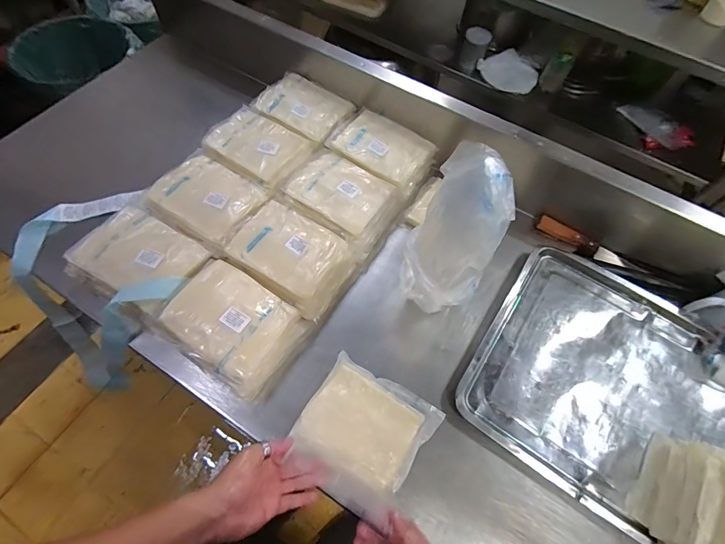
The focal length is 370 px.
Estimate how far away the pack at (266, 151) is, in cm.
75.3
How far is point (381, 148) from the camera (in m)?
0.765
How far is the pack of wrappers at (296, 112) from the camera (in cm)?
81.3
